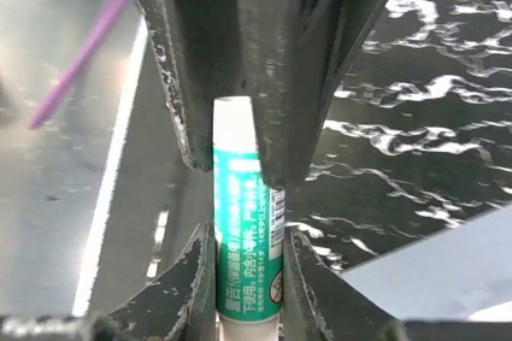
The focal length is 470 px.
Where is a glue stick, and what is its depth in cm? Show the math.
Location: (248, 209)
Opposite edges: (215, 232), (283, 231)
Apparent size = √((283 - 215)² + (232 - 231)²) = 68 px
Real size ≈ 1.9 cm
Depth = focal length · real size / apparent size = 470 · 1.9 / 68 = 13.1 cm
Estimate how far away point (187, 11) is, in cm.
11.2
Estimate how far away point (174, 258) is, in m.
0.463
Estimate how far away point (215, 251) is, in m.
0.126
